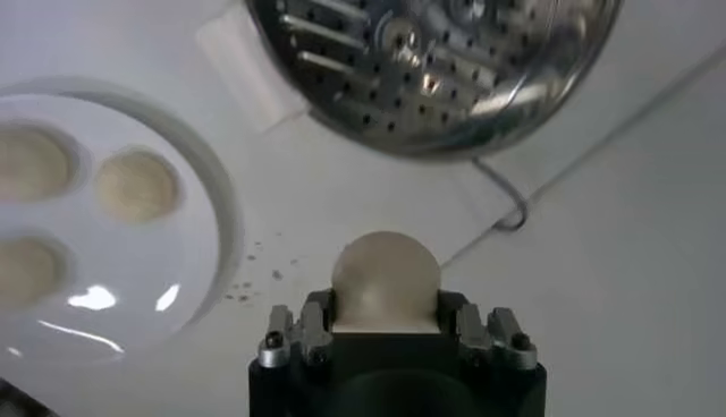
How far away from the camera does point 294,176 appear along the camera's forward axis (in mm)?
489

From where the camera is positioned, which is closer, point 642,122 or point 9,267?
point 9,267

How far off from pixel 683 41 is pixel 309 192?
1.986ft

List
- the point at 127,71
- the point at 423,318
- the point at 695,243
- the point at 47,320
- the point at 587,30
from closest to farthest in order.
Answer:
1. the point at 423,318
2. the point at 587,30
3. the point at 127,71
4. the point at 47,320
5. the point at 695,243

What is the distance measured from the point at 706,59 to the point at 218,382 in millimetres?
902

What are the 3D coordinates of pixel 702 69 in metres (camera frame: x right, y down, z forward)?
(0.529, -0.221, 0.582)

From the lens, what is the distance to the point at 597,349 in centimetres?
70.8

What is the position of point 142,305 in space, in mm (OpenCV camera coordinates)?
(-299, 126, 489)

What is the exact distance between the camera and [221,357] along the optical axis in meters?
0.546

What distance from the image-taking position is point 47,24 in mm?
387

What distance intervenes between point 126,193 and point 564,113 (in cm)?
60.6

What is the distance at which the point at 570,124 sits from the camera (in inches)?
21.96

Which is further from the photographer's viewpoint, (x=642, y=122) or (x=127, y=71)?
(x=642, y=122)

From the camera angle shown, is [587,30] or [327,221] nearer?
[587,30]

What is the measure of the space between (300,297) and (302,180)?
174mm

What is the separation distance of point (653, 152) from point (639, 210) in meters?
0.100

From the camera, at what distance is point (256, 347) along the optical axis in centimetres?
55.3

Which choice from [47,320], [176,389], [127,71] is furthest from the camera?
[176,389]

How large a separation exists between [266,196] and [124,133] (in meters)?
0.173

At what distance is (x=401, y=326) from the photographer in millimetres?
207

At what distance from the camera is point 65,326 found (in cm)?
47.9

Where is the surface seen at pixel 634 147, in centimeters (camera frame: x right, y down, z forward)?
(43.3, -10.1, 59.6)

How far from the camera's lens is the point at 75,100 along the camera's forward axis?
396mm
